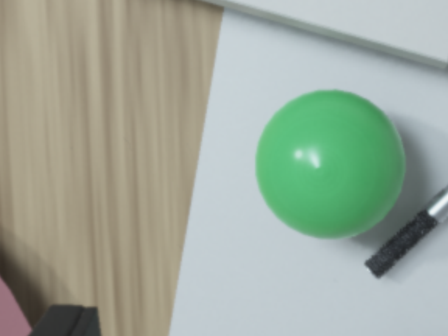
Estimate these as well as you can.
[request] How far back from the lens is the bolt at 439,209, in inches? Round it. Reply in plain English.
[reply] Measured from the camera, the bolt at 439,209 is 10 in away.
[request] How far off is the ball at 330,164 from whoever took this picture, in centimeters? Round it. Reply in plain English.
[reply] The distance from the camera to the ball at 330,164 is 22 cm.
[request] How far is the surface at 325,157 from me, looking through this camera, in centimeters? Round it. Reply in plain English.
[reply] In this image, the depth of the surface at 325,157 is roughly 22 cm.
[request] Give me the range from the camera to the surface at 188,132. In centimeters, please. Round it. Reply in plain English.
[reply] The distance from the camera to the surface at 188,132 is 29 cm.
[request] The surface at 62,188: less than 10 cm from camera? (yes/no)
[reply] No
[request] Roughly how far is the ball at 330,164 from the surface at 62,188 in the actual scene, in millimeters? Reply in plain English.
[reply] Taking depth into account, the ball at 330,164 and the surface at 62,188 are 141 mm apart.
